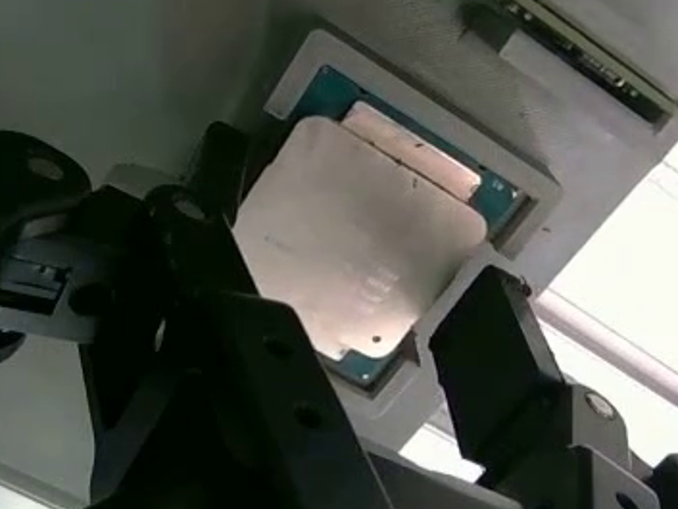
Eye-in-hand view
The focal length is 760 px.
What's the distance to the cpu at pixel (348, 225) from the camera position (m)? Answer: It's 0.145m away.
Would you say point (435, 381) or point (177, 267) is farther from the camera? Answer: Point (435, 381) lies farther out.
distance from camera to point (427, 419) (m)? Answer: That's 0.191m.
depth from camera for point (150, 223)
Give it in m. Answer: Point (150, 223) sits about 0.111m away.
